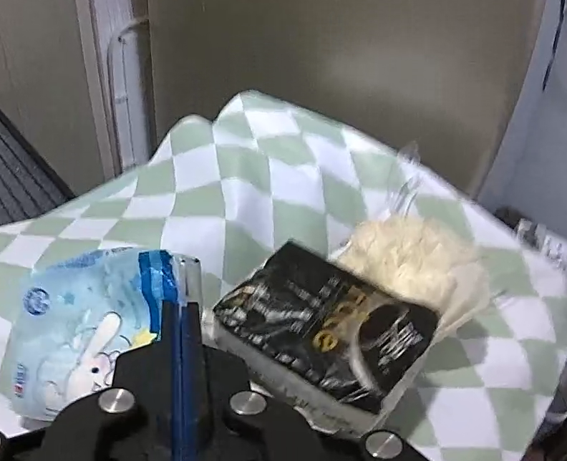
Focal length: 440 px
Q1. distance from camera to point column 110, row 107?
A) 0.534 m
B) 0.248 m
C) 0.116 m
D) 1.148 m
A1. A)

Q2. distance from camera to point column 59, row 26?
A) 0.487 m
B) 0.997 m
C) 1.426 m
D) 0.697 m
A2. A)

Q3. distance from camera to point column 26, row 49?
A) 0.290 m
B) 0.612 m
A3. B)

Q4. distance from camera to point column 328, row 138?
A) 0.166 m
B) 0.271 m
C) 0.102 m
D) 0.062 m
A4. B)

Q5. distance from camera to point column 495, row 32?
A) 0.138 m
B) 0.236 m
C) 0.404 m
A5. B)

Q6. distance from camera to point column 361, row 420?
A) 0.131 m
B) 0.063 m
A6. A)

